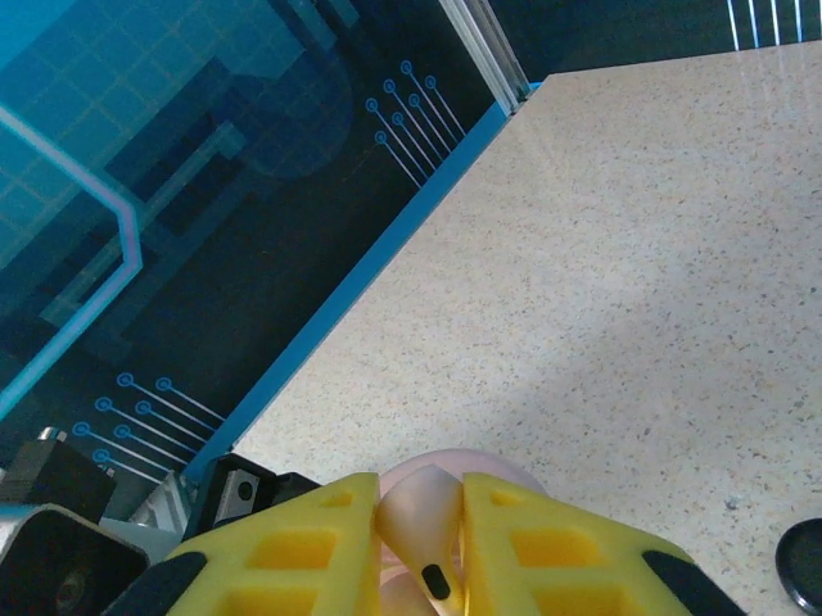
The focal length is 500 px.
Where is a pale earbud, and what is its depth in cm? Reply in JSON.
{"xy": [420, 510], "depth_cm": 8.2}
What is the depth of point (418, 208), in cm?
73.2
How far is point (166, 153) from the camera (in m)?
0.560
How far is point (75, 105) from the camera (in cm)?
50.4
